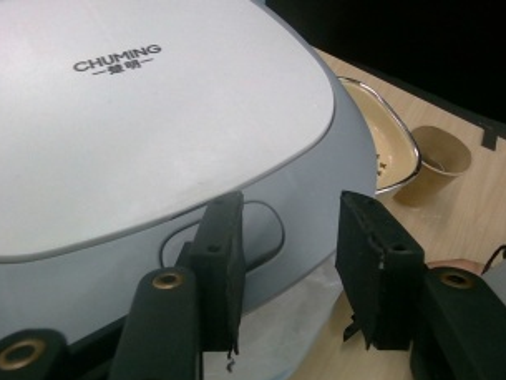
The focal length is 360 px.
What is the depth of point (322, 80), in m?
0.168
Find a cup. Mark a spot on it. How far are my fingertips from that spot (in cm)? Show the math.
Where the fingertips would meet: pixel (287, 223), depth ~ 11.4 cm
Cup: pixel (447, 155), depth ~ 41.4 cm
Forward = object depth - fingertip depth = 41.4 - 11.4 = 30.0 cm
Right of the fingertips ~ 20.9 cm
Down from the fingertips ~ -5.9 cm
Total distance = sqrt(forward**2 + right**2 + down**2) = sqrt(30.0**2 + 20.9**2 + (-5.9)**2) = 37.0 cm
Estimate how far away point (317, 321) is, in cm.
15.9
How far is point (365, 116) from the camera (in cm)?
36.5
